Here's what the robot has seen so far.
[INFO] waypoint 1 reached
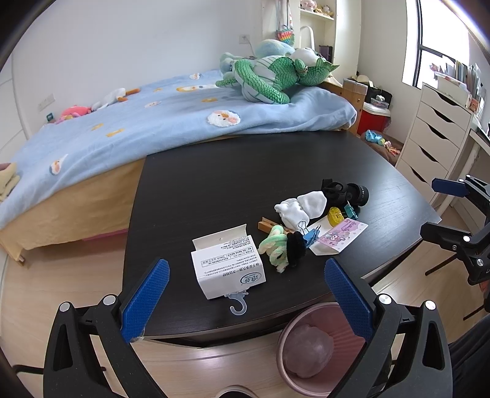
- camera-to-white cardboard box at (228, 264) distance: 174 mm
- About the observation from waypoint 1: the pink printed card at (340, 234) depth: 202 mm
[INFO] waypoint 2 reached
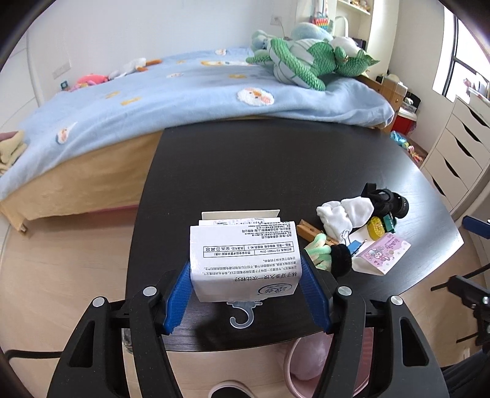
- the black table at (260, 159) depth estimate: 289 mm
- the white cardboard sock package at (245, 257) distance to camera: 104 mm
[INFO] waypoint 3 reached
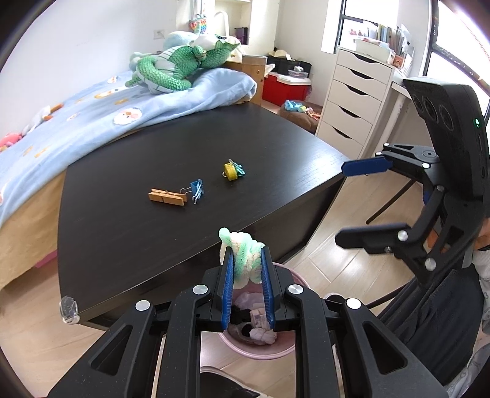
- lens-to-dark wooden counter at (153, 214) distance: 242 mm
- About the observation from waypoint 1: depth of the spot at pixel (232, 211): 273 mm
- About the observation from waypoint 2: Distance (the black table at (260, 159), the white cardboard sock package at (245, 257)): 212 mm
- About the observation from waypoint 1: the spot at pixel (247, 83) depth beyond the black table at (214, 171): 107 mm
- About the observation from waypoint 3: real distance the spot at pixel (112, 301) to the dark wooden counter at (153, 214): 133 mm
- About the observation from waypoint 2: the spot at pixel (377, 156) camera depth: 324 mm
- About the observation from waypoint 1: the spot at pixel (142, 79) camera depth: 1039 mm
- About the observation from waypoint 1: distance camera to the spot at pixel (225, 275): 170 mm
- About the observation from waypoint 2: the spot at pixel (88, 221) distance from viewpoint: 635 mm
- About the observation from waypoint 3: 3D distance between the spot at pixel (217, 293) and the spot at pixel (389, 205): 805 mm
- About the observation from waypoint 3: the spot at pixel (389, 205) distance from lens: 617 mm
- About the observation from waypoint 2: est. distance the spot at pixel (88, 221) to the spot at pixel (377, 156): 1071 mm
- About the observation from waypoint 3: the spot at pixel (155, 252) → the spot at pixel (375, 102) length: 1097 mm
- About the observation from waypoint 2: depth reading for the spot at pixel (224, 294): 109 mm
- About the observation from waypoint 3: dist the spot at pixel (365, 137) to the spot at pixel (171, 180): 1034 mm
